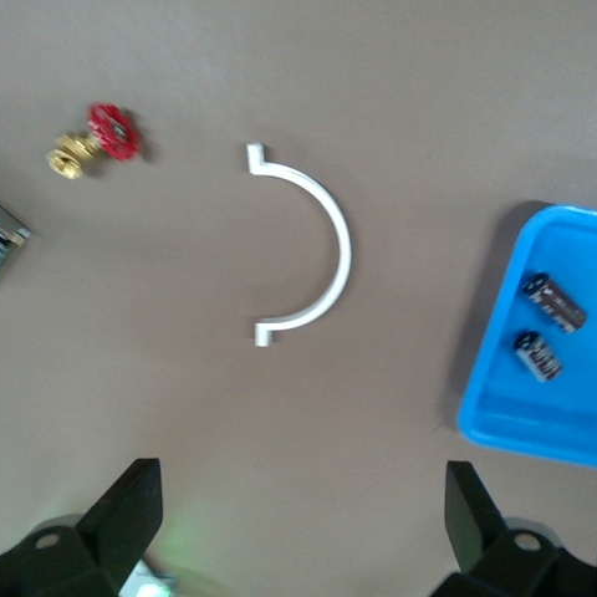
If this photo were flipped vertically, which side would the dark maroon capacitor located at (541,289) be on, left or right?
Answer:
Right.
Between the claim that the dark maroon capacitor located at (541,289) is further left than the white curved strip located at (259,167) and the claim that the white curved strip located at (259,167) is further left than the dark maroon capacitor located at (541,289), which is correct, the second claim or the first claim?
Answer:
The second claim.
